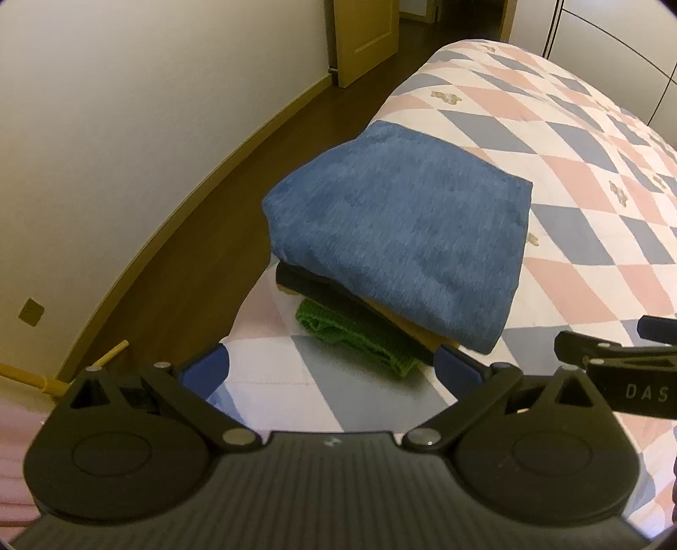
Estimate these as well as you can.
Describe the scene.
A gripper is held over a bed with a diamond-patterned cover, where a stack of fabric items is lying. Beside the bed are a dark wood floor and a pale wall, with a yellowish door in the background.
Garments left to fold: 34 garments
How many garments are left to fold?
34 garments
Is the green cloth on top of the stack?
No, it's at the bottom.
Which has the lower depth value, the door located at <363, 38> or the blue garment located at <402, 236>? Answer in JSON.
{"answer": "blue garment"}
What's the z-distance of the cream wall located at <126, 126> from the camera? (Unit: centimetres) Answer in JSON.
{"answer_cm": 82.3}
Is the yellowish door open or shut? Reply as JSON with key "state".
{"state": "open"}
